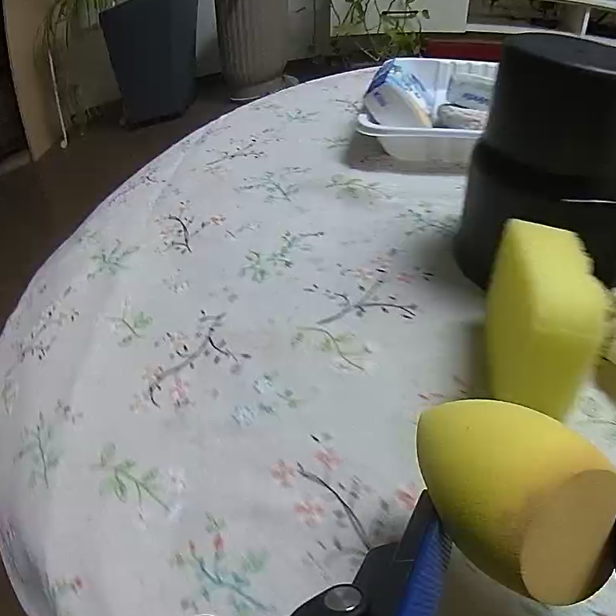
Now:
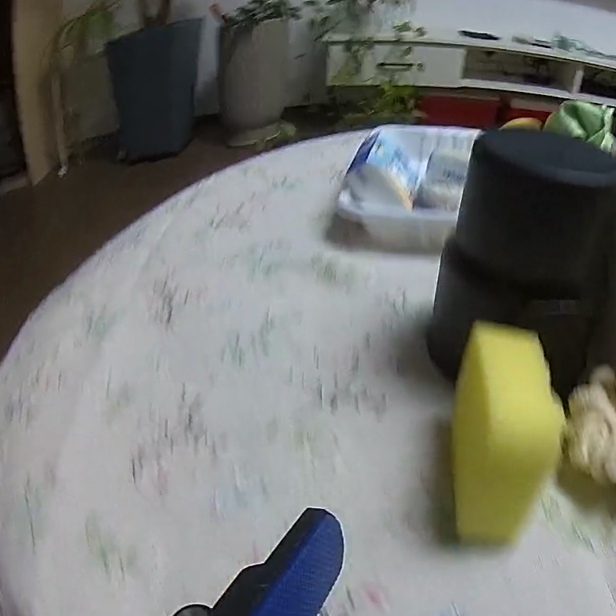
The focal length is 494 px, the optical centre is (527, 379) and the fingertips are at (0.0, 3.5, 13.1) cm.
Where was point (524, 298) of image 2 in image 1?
[556, 198]
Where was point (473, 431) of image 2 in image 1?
[512, 323]
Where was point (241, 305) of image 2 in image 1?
[260, 228]
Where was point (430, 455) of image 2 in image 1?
[464, 356]
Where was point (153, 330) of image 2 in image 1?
[168, 257]
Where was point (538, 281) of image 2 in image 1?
[571, 177]
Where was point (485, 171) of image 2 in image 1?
[514, 68]
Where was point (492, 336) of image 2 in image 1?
[529, 230]
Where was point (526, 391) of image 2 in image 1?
[568, 278]
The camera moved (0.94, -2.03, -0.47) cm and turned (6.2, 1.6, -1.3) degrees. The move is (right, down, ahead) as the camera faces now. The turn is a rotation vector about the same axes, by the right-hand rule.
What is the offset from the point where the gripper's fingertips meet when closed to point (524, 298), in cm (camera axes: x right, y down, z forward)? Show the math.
Same point in image 1: (556, 198)
Lens distortion: too large to triangulate
Depth by eye ~ 20.0 cm
Right of the camera = (x - centre x) * depth / focal length = (524 - 527) * 20.0 / 494 = -0.1 cm
Down from the camera = (y - centre y) * depth / focal length = (298 - 379) * 20.0 / 494 = -3.3 cm
From the fingertips = (right, down, depth) - fingertips = (-0.1, -3.3, 20.0) - (0.0, 3.5, 13.1) = (-0.1, -6.8, 6.9) cm
Would closing now pinch that exact spot? no
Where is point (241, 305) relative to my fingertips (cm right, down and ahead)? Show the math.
Same point in image 1: (260, 228)
Lens distortion: too large to triangulate
Depth by eye ~ 24.6 cm
Right of the camera ~ -16.3 cm
Down from the camera ~ -4.2 cm
From the fingertips = (right, down, depth) - fingertips = (-16.3, -4.2, 24.6) - (0.0, 3.5, 13.1) = (-16.3, -7.7, 11.5) cm
Would closing now pinch that exact spot? no
